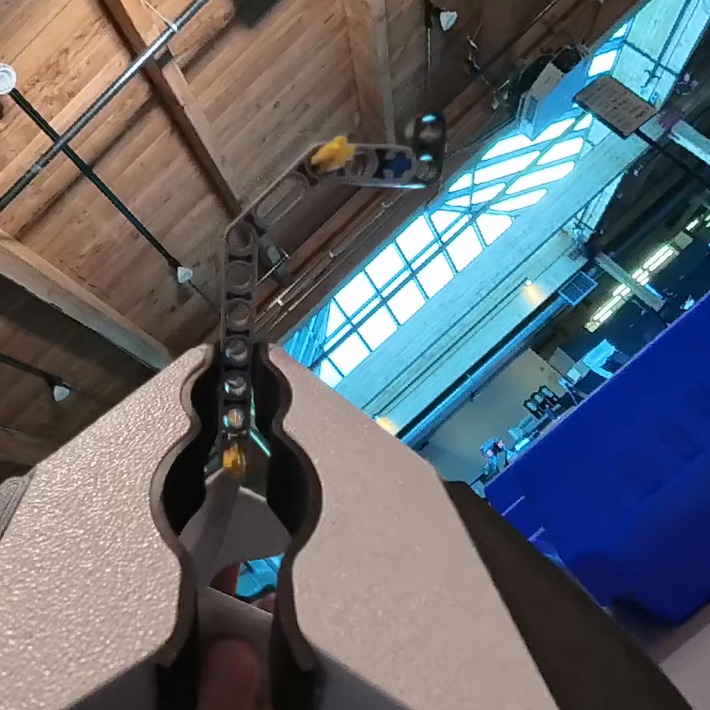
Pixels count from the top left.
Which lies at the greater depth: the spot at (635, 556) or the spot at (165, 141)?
The spot at (165, 141)
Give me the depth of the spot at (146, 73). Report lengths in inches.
134.2 inches
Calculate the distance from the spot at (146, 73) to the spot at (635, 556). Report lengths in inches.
143.5 inches
